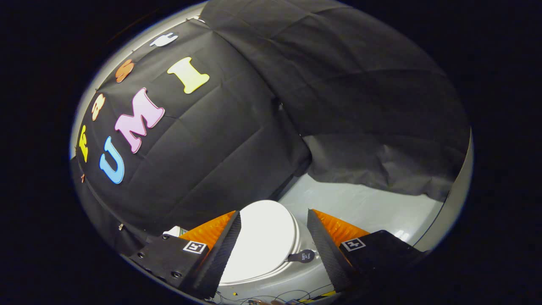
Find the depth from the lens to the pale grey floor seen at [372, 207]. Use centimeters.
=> 49.1 centimeters
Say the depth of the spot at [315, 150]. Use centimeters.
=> 87.3 centimeters
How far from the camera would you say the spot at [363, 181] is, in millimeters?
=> 635 millimeters
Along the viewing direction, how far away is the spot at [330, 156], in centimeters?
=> 80.0 centimeters
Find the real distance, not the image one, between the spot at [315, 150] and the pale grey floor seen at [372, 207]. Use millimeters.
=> 536 millimeters
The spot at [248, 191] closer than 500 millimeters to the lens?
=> no
